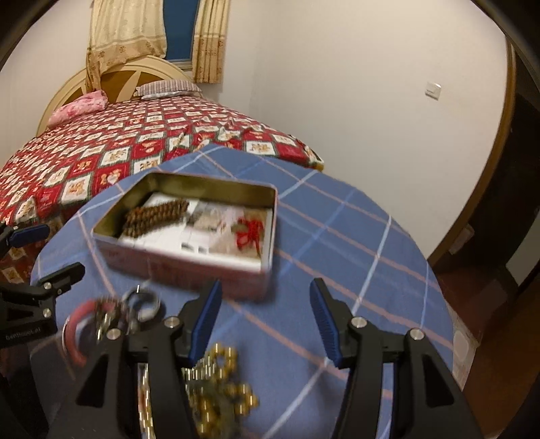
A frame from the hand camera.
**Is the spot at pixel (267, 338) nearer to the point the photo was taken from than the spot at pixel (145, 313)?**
no

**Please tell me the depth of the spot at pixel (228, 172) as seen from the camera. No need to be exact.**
about 375 millimetres

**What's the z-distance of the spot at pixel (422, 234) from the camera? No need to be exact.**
about 1015 millimetres

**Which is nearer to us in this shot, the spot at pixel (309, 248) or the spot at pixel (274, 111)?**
the spot at pixel (309, 248)

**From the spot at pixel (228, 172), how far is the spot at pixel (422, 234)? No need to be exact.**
about 1245 millimetres

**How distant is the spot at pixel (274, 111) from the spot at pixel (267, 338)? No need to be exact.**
about 2205 millimetres

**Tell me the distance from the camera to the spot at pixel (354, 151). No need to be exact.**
about 1310 millimetres

